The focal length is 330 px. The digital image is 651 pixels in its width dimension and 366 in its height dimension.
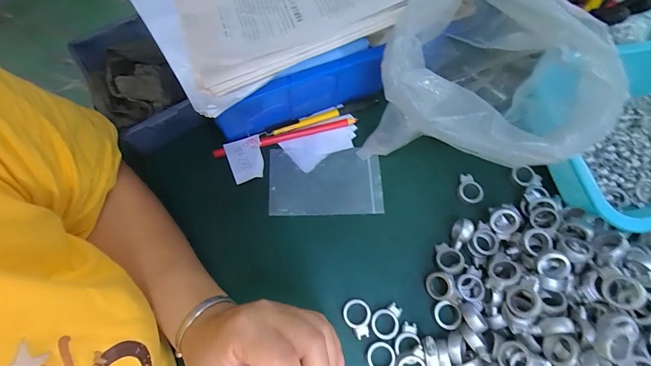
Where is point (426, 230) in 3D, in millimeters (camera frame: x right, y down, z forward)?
(107, 50, 356)

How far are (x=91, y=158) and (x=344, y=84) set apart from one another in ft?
0.85

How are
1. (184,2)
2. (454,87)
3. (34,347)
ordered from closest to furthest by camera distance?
1. (34,347)
2. (454,87)
3. (184,2)

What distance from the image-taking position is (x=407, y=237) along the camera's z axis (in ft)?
1.16

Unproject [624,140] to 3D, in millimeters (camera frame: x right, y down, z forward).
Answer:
(340, -48, 380)

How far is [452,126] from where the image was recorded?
0.832 feet

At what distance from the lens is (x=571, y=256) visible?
29.7 centimetres

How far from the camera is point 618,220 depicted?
29.9 cm

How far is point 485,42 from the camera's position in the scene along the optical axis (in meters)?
0.31

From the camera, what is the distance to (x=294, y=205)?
14.37 inches

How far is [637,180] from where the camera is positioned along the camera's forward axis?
0.37m

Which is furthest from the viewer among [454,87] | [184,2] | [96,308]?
[184,2]

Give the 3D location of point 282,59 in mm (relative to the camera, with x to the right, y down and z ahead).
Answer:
(-39, -111, 301)

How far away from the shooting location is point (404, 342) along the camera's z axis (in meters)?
0.31

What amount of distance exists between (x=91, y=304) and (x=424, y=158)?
0.33m

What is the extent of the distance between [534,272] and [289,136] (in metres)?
0.28

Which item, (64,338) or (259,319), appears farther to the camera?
(259,319)

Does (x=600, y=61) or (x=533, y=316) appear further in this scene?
(x=533, y=316)

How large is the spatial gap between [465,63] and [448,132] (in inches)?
6.09

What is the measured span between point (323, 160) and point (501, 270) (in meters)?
0.21

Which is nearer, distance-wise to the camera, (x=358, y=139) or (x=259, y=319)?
(x=259, y=319)

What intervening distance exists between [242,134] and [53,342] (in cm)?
26.1

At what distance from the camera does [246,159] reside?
0.38 m
